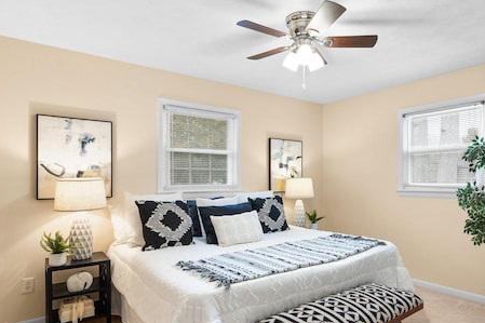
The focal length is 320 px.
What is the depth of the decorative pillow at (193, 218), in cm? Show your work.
Edge pixels: (190, 199), (198, 237)
Physical size ≈ 39.8 cm
Apparent size = √((198 - 190)² + (237 - 199)²) = 39 px
Depth = focal length · physical size / apparent size = 320 · 39.8 / 39 = 326.6 cm
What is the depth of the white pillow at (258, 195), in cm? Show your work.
Edge pixels: (241, 198), (275, 194)
Physical size ≈ 41.4 cm
Apparent size = √((275 - 241)² + (198 - 194)²) = 34 px
Depth = focal length · physical size / apparent size = 320 · 41.4 / 34 = 389.6 cm
